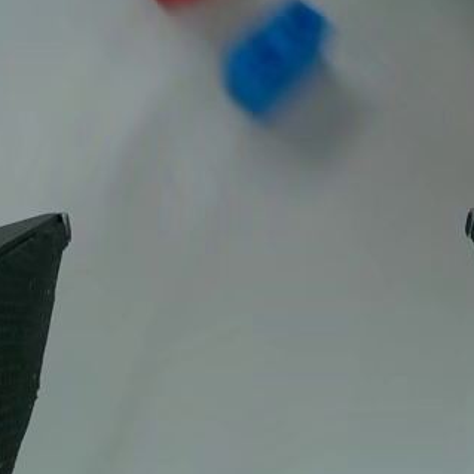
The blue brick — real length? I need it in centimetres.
4 centimeters

